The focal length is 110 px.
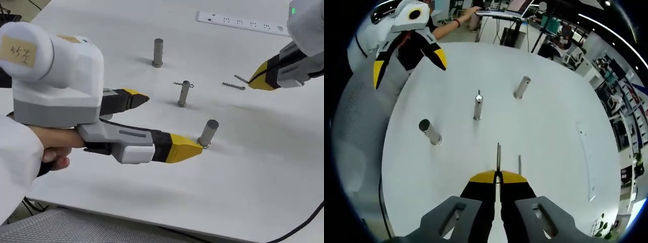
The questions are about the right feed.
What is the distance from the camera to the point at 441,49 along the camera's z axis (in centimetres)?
16.0

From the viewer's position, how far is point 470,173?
17.5 cm

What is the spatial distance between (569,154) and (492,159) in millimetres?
219

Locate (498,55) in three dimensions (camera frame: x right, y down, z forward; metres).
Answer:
(0.024, -0.282, 0.380)

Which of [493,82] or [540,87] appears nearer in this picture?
[493,82]

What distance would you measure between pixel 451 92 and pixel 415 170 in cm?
19.7

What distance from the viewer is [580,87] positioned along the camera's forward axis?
0.466 metres

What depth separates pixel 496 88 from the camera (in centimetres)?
28.2

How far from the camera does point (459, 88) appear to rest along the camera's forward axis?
257 millimetres

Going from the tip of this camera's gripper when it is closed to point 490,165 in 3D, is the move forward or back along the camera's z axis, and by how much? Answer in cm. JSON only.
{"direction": "forward", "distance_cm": 6.4}

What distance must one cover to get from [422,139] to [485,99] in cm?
17.0

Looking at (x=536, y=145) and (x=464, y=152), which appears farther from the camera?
(x=536, y=145)

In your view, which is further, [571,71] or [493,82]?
[571,71]

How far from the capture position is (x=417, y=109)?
0.208 meters

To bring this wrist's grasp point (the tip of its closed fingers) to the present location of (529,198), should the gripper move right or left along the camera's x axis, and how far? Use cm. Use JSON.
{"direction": "right", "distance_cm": 2.0}

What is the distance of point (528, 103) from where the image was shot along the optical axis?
281 mm

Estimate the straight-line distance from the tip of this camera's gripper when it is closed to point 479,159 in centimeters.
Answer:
7.1

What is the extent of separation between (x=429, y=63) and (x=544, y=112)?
0.419 m

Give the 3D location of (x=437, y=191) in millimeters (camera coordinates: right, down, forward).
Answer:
(-98, 120, 146)

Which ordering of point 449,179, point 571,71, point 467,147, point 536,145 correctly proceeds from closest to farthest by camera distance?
point 449,179, point 467,147, point 536,145, point 571,71

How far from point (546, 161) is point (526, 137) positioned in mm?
76

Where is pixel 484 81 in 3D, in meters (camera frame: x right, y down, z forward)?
(-0.022, -0.120, 0.287)

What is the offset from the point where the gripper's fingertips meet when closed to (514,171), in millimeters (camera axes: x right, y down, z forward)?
(38, 30, 66)

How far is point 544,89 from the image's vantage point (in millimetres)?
333

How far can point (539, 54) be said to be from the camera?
178.9 cm

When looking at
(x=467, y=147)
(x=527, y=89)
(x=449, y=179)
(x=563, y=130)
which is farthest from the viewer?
(x=527, y=89)
